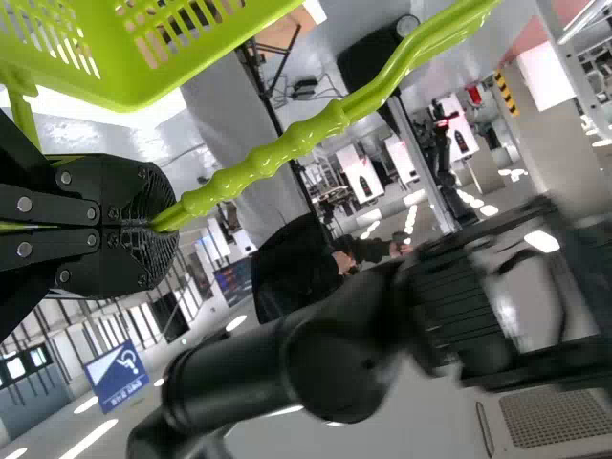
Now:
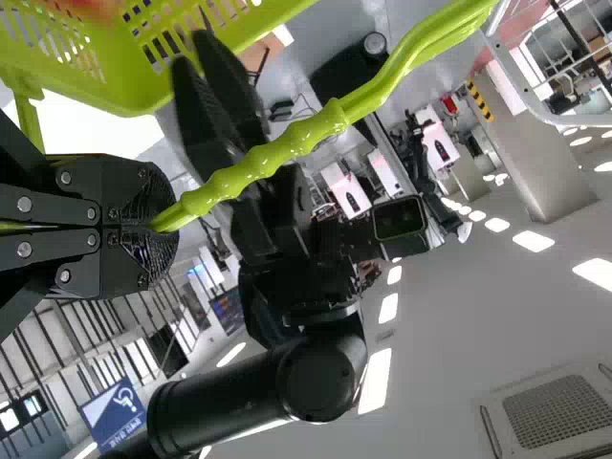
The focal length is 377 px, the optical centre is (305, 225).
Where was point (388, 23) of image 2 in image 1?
[424, 6]
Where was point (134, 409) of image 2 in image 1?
[136, 371]
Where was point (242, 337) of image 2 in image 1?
[243, 309]
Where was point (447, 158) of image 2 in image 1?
[465, 149]
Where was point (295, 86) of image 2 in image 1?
[321, 65]
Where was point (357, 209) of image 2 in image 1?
[368, 194]
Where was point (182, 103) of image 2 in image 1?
moved
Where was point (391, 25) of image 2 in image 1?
[426, 8]
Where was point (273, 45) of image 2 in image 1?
[305, 22]
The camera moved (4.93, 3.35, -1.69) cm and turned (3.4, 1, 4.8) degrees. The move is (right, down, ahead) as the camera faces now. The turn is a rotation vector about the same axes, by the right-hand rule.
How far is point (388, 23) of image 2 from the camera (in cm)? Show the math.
Same point in image 1: (424, 6)
Lens distortion: small
Without the rotation = (424, 6) rotated by (-3.4, -1, -4.8) degrees = (396, 27)
Shift in x = 396 − 388 = 8 px, too small to triangulate
Depth by eye ≈ 249.4 cm
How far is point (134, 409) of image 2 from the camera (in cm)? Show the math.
Same point in image 1: (136, 371)
Lens distortion: small
Without the rotation = (136, 371) rotated by (-3.4, -1, -4.8) degrees = (138, 413)
Shift in x = 138 − 134 = 4 px, too small to triangulate
Depth by eye ≈ 423.0 cm
